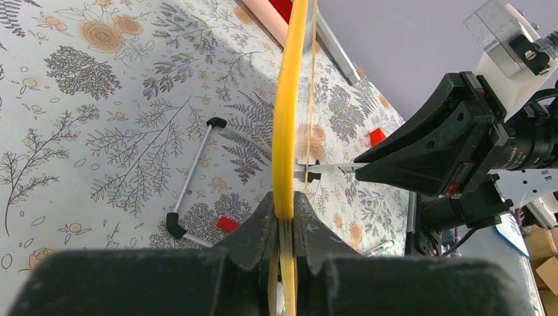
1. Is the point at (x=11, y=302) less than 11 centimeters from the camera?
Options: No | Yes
No
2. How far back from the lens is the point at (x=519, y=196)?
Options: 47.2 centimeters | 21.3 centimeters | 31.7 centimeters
47.2 centimeters
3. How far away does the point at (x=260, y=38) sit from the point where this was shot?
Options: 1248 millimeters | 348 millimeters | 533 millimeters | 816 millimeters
533 millimeters
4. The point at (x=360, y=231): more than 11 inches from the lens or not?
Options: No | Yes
Yes
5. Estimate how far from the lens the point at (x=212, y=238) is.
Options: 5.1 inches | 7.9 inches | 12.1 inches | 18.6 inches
12.1 inches
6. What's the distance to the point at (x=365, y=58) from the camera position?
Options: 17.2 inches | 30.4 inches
30.4 inches
